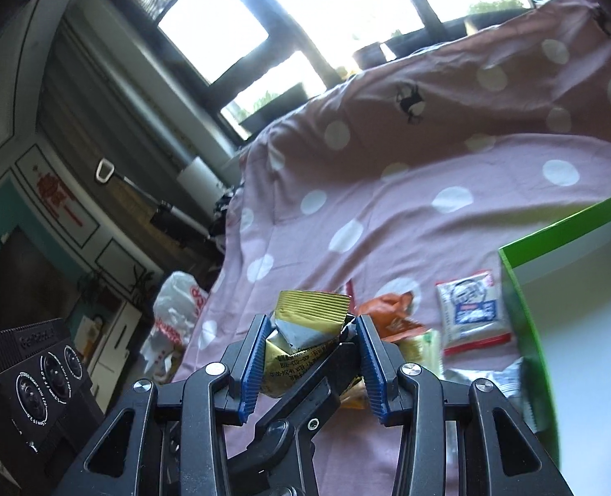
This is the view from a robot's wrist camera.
true distance pixel (275,193) to pixel (417,66) - 0.47 m
camera range to pixel (281,323) - 0.10 m
pixel (122,119) depth from viewpoint - 1.04 m
depth at pixel (351,208) - 0.49 m
distance from pixel (122,119) to pixel (281,323) - 1.60 m
line length pixel (351,208) to pixel (212,163) - 1.14 m
